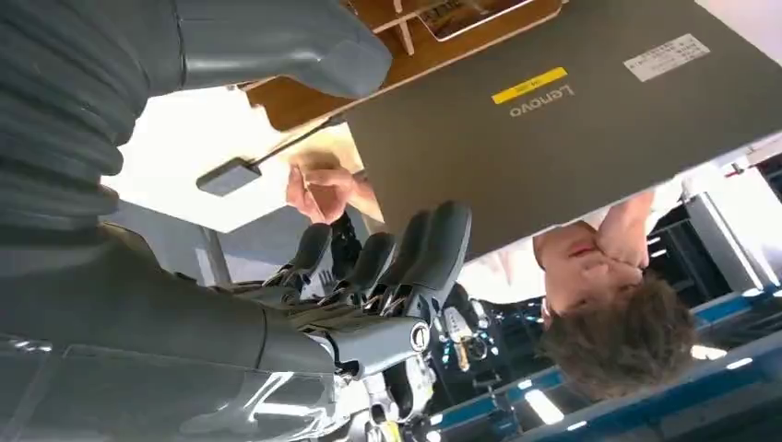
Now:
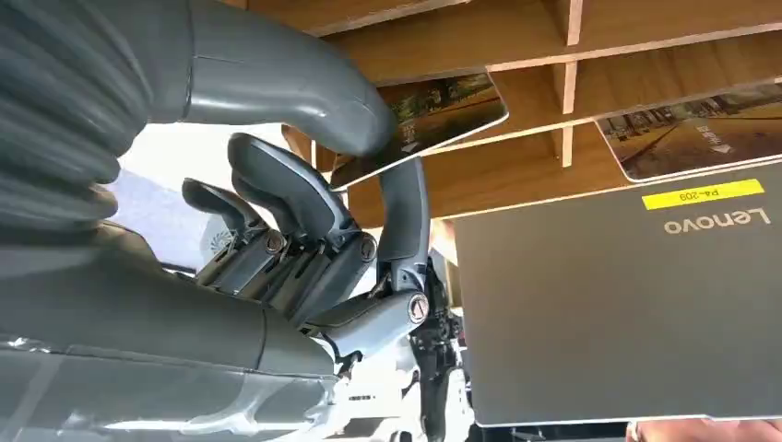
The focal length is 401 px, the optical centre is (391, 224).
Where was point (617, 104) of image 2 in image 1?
[427, 1]
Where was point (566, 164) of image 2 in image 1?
[411, 52]
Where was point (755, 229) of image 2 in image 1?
[567, 101]
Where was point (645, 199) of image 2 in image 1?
[494, 97]
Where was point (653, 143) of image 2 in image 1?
[450, 17]
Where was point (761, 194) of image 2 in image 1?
[566, 76]
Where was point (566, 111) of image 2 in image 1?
[398, 10]
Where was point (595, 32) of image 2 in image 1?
out of view
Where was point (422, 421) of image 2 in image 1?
[390, 389]
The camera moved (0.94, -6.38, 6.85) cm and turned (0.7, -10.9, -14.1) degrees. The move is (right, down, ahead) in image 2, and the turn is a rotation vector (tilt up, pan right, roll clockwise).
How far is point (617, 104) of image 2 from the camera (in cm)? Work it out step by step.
Same point in image 1: (427, 1)
Lens distortion: small
Without the rotation = (427, 1) rotated by (-0.7, 10.9, 14.1) degrees = (561, 22)
Shift in y = 22 - 104 = -82 px
Pixels from centre = 22 - 224 = -202 px
Depth = (focal length · move down - pixels from centre · move ahead) / shift = (401 · (-6.38) - (-202) · 6.85) / (-82) = (-2558.38 - (-1383.7)) / (-82) = -1174.68 / (-82) = 14.3 cm
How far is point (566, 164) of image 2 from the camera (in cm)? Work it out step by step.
Same point in image 1: (411, 52)
Lens distortion: small
Without the rotation = (411, 52) rotated by (-0.7, 10.9, 14.1) degrees = (531, 71)
Shift in y = 71 - 164 = -93 px
Pixels from centre = 71 - 224 = -153 px
Depth = (focal length · move down - pixels from centre · move ahead) / shift = (401 · (-6.38) - (-153) · 6.85) / (-93) = (-2558.38 - (-1048.05)) / (-93) = -1510.33 / (-93) = 16.2 cm
